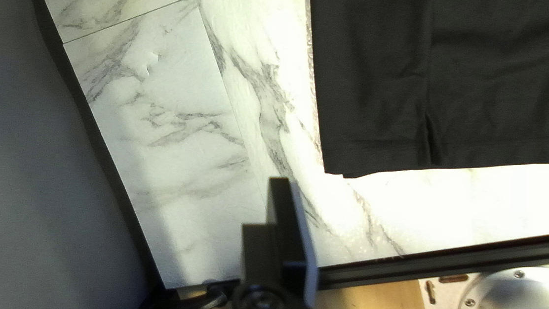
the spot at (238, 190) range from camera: 58.1 centimetres
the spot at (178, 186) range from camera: 59.4 centimetres
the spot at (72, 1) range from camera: 54.3 centimetres
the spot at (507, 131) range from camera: 50.3 centimetres
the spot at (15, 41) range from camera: 53.6 centimetres
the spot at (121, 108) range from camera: 57.4 centimetres
